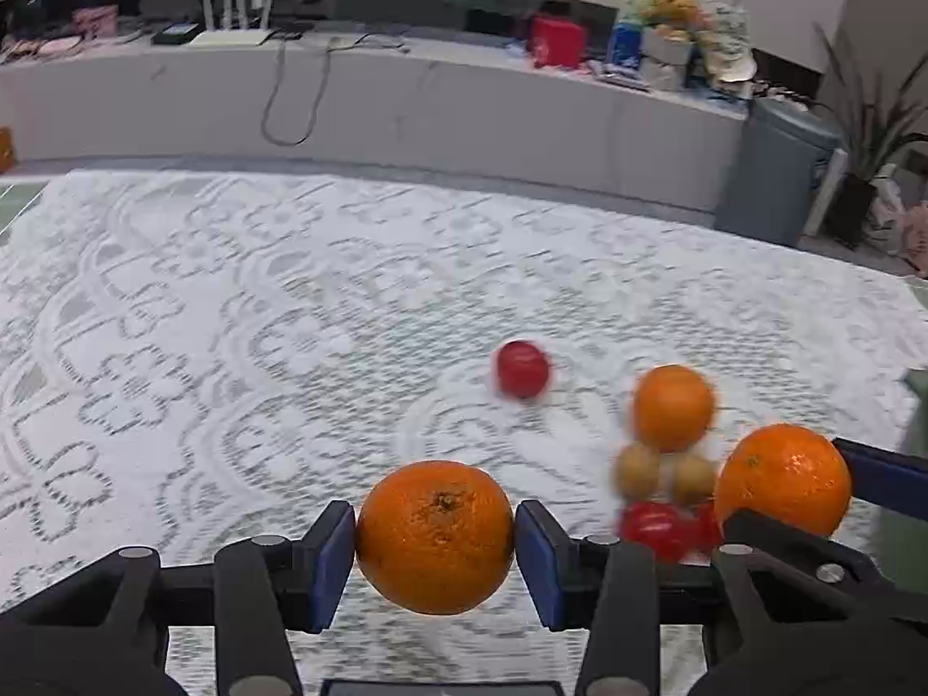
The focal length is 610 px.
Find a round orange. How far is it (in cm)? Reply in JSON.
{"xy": [435, 541], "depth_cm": 14.3}
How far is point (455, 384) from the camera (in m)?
0.33
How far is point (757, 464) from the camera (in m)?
0.17
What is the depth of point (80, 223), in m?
0.42
